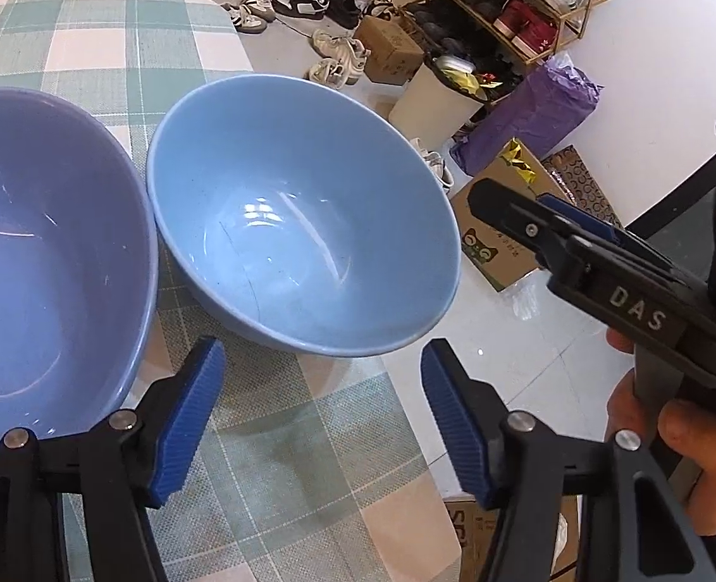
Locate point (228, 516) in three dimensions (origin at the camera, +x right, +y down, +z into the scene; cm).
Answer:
(-7.7, 14.7, 20.8)

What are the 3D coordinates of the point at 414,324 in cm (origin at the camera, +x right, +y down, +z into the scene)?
(3.2, 1.9, 21.6)

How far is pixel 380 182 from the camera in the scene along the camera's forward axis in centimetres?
28.4

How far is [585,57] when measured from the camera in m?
1.370

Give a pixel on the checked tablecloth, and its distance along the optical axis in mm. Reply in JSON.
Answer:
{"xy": [92, 34], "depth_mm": 291}

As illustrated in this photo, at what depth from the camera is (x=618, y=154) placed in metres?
1.429

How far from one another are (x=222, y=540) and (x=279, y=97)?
307 millimetres

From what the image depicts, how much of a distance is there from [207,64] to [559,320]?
165.0cm

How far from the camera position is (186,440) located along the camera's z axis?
3.39 inches

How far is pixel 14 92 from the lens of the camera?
0.124 m

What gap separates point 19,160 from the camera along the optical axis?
0.499 feet

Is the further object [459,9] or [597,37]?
[459,9]

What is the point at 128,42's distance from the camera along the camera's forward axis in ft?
1.025

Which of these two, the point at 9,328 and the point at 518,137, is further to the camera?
the point at 518,137

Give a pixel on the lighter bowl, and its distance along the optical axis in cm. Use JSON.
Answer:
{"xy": [302, 224], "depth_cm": 29.6}

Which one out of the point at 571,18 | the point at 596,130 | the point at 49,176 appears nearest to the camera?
the point at 49,176

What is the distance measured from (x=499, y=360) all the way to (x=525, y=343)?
0.641 ft

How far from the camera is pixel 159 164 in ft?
0.572

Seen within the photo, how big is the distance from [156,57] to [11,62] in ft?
0.572
